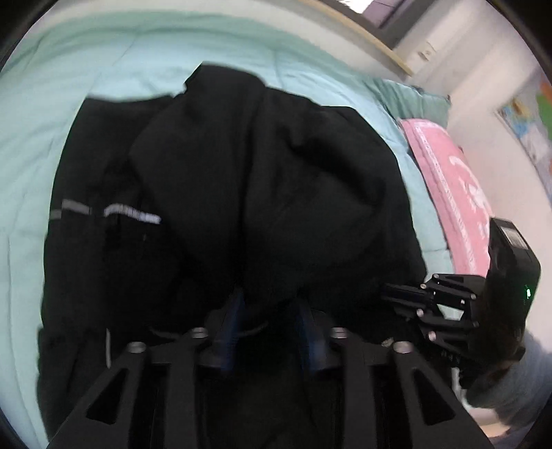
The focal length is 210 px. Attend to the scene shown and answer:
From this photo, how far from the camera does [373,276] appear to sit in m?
0.16

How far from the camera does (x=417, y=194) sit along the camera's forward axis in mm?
423

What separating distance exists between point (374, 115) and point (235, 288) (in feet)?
2.06

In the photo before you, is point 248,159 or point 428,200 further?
point 428,200

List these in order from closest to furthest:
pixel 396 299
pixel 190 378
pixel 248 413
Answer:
pixel 190 378 → pixel 248 413 → pixel 396 299

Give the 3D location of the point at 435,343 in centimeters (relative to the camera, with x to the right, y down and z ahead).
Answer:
(12.0, 8.0, 10.8)

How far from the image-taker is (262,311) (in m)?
0.11

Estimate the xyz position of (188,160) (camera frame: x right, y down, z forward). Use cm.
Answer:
(-4.8, -4.3, 11.2)

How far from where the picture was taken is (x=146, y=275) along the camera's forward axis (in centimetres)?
9.8

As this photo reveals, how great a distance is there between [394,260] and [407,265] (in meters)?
0.03

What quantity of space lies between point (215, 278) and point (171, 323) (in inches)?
1.54

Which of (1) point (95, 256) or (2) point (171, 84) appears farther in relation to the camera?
(2) point (171, 84)

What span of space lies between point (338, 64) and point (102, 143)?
2.248 feet

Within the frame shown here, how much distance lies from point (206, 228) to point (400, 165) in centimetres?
51.2

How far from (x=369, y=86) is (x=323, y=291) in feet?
2.39

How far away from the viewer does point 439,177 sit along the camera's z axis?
17.81 inches

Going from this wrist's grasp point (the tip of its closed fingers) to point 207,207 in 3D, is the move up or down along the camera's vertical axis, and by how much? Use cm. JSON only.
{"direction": "up", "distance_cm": 5.0}

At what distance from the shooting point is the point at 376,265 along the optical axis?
15.3 cm

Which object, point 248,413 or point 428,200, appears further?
point 428,200

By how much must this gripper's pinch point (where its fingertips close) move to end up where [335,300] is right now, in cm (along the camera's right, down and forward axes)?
(4.8, 1.5, 2.1)

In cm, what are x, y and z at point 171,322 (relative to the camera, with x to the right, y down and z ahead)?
(-5.8, 5.0, 10.6)

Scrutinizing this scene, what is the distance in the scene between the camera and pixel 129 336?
0.315 ft

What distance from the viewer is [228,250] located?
113 mm

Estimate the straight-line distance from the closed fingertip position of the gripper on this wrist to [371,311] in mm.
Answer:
119

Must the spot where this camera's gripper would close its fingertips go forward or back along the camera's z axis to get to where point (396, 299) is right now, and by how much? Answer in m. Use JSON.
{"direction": "forward", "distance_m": 0.029}

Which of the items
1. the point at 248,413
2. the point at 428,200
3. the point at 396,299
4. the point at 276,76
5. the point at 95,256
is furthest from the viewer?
the point at 428,200

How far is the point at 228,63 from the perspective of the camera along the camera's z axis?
0.33 metres
